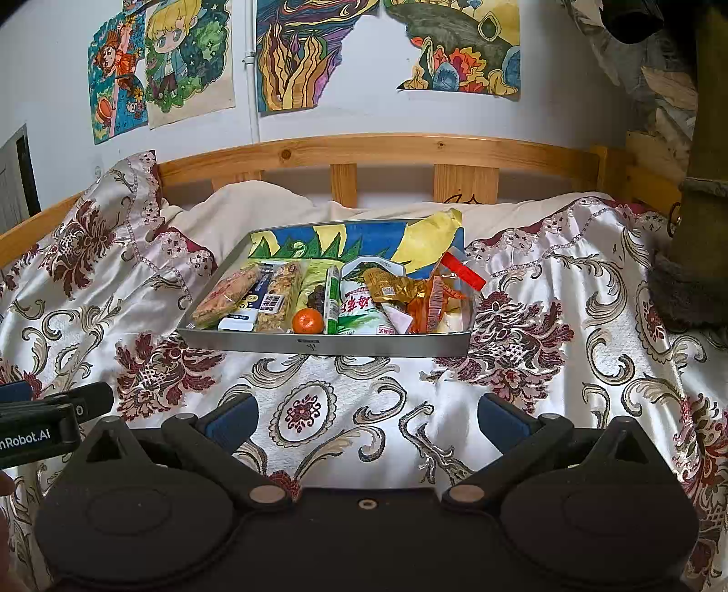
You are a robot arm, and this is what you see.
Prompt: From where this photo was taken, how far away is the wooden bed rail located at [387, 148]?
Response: 55.2 cm.

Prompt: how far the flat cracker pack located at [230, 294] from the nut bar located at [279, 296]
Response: 6.1 cm.

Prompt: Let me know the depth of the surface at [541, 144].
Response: 50.0 cm.

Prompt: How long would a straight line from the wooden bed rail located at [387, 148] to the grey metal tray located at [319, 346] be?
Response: 38.9 cm.

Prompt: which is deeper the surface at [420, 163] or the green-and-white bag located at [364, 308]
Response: The surface at [420, 163].

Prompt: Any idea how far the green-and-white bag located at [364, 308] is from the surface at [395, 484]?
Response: 21.8 cm.

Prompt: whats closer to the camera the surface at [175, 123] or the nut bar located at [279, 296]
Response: The nut bar located at [279, 296].

